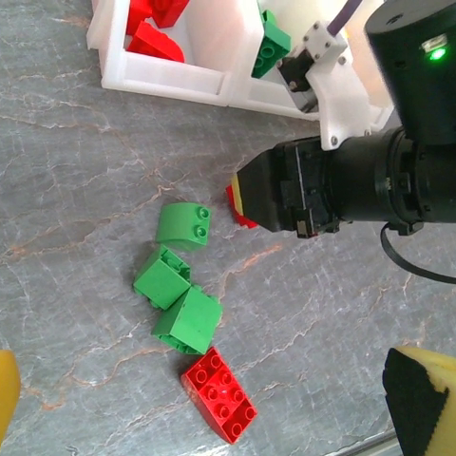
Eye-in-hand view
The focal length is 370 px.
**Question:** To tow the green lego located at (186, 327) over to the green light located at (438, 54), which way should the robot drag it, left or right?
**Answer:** right

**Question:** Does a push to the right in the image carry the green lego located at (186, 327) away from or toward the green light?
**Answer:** toward

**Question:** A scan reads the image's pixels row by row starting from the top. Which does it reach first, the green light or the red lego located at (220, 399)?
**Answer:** the green light

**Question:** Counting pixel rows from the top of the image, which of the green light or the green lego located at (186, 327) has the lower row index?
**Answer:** the green light

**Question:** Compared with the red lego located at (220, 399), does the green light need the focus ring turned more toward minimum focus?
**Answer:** yes

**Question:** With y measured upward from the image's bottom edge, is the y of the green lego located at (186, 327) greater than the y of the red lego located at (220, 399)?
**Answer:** yes

